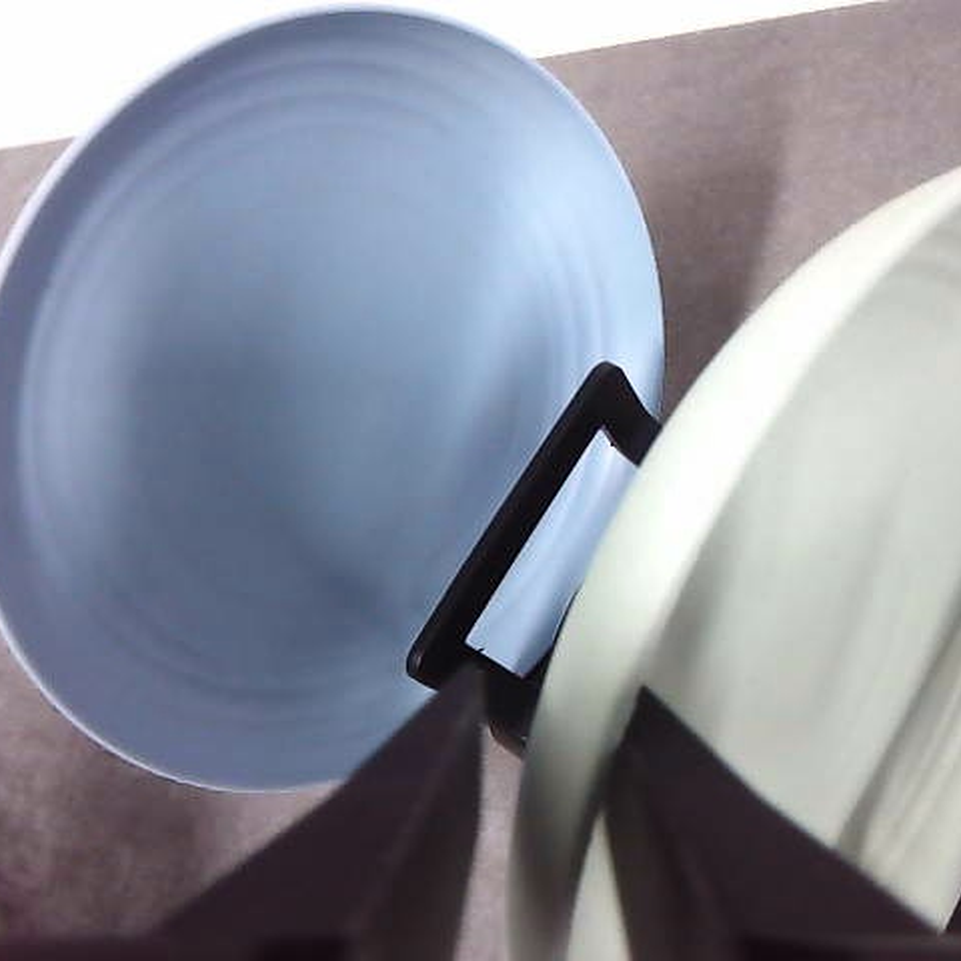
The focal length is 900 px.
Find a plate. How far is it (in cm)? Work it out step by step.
Position in the image: (301, 305)
Opposite edges: (40, 685), (531, 62)
Size in the image = √((531 − 40)² + (685 − 62)²) = 793 px
Physical size ≈ 18.6 cm
Depth = focal length × physical size / size in the image = 900 × 18.6 / 793 = 21.1 cm
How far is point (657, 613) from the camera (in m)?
0.096
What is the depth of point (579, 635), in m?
0.103
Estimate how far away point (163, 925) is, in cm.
6.9
